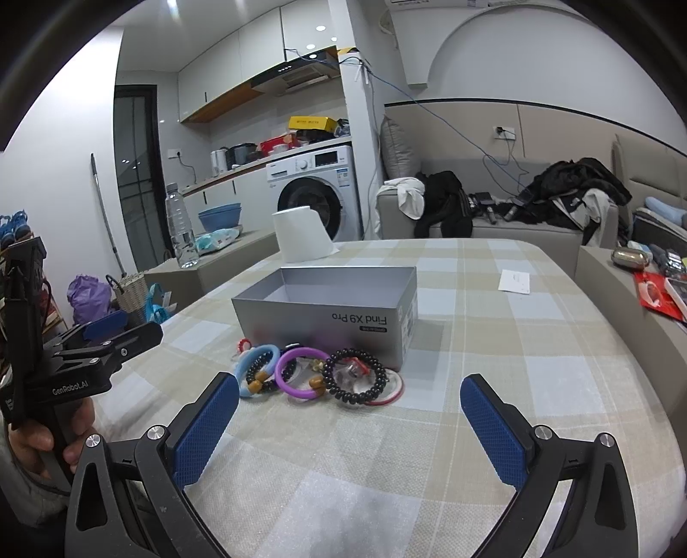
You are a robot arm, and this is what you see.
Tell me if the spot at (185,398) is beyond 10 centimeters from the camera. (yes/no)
yes
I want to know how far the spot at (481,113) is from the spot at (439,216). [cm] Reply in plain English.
The Euclidean distance from the spot at (481,113) to the spot at (439,216) measures 104.7 centimeters.
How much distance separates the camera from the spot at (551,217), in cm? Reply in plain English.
In this image, the depth of the spot at (551,217) is roughly 105.5 centimeters.
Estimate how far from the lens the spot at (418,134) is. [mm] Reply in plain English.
The depth of the spot at (418,134) is 1619 millimeters.
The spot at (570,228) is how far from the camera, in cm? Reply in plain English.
The range from the camera to the spot at (570,228) is 97.0 centimeters.
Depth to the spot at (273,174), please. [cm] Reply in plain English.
The spot at (273,174) lies at roughly 155.9 centimeters from the camera.
